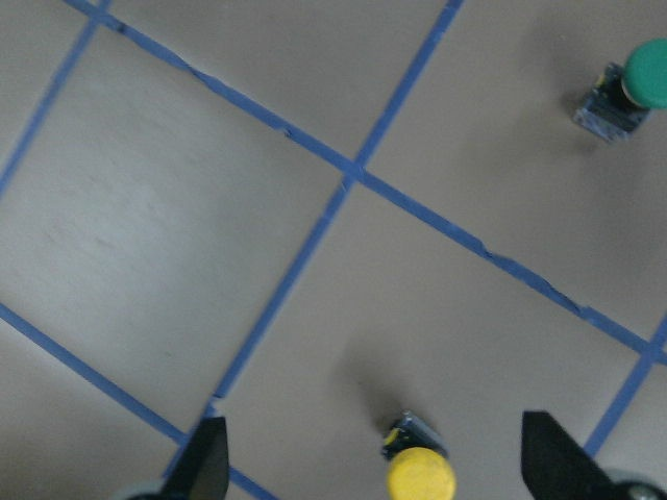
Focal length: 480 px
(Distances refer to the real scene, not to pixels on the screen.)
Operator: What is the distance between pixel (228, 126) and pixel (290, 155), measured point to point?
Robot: 2.1 inches.
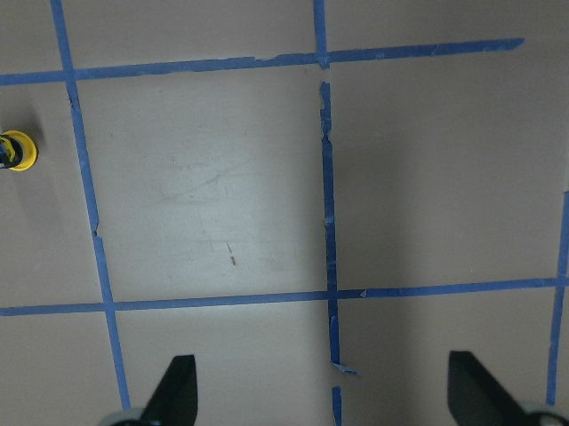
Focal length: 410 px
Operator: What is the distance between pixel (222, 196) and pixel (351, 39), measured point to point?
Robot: 7.6 inches.
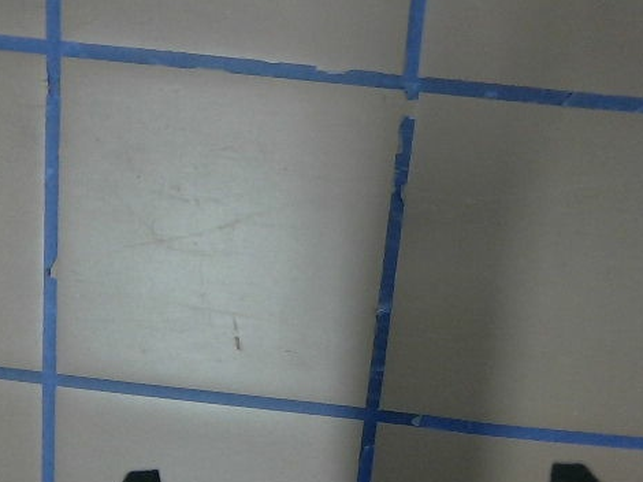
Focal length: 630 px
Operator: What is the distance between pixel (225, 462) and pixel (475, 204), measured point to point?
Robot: 10.4 inches.
